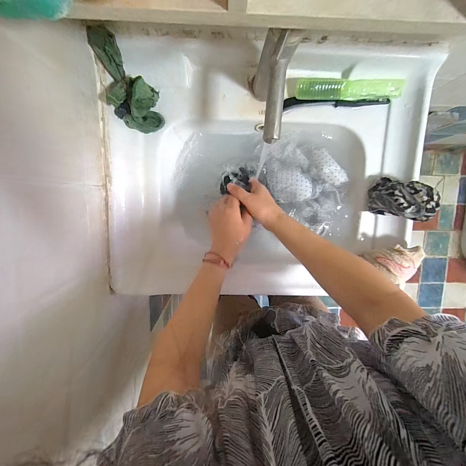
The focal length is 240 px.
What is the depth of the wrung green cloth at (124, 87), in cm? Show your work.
Edge pixels: (86, 27), (163, 127)
Real size ≈ 22.2 cm
Size in the image = √((163 - 86)² + (127 - 27)²) = 126 px
Distance = focal length · real size / size in the image = 240 · 22.2 / 126 = 42.3 cm
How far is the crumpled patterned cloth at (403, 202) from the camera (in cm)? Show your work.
Edge pixels: (367, 193), (440, 205)
Real size ≈ 14.2 cm
Size in the image = √((440 - 367)² + (205 - 193)²) = 74 px
Distance = focal length · real size / size in the image = 240 · 14.2 / 74 = 46.1 cm
